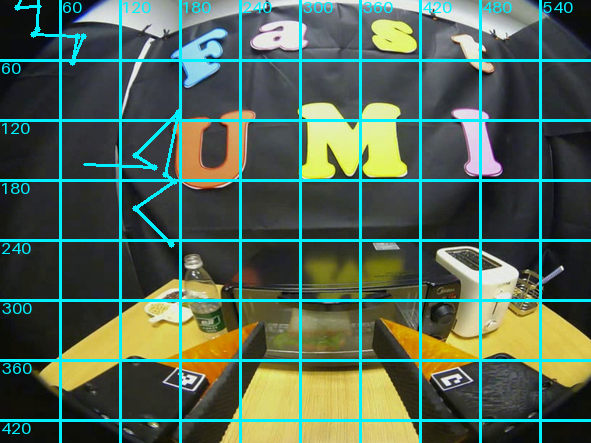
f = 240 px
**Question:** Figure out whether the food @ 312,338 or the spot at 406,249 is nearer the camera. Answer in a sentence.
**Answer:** Depth-wise, of the spot at 406,249 and the food @ 312,338, the nearer is the food @ 312,338.

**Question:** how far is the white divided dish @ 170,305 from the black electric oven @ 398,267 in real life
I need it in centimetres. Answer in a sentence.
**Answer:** The 3D distance between the black electric oven @ 398,267 and the white divided dish @ 170,305 comes to 51.4 cm.

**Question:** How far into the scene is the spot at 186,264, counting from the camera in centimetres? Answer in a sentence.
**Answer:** Relative to the camera, the spot at 186,264 sits at a depth of 33.6 cm.

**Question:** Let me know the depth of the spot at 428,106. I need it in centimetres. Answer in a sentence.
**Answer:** The spot at 428,106 sits 60.6 cm from the camera.

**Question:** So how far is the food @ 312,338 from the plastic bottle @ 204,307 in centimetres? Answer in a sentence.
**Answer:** Going straight from the food @ 312,338 to the plastic bottle @ 204,307 covers 18.1 cm.

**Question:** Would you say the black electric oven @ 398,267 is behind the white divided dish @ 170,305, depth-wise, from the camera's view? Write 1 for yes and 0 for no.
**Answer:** 0

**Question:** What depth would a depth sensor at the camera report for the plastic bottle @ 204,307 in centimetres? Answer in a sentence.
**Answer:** The camera is separated from the plastic bottle @ 204,307 by 33.4 cm.

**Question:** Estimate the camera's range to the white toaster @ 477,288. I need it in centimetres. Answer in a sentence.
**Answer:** Along the camera's viewing axis, the white toaster @ 477,288 is 26.9 cm out.

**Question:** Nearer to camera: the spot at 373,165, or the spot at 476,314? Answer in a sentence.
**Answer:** The nearer to the camera, of the spot at 373,165 and the spot at 476,314, is the spot at 476,314.

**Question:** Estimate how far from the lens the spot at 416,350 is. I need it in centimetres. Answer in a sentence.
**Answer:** The distance from the camera to the spot at 416,350 is 9.0 cm.

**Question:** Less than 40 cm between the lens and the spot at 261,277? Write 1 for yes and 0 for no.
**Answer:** 1

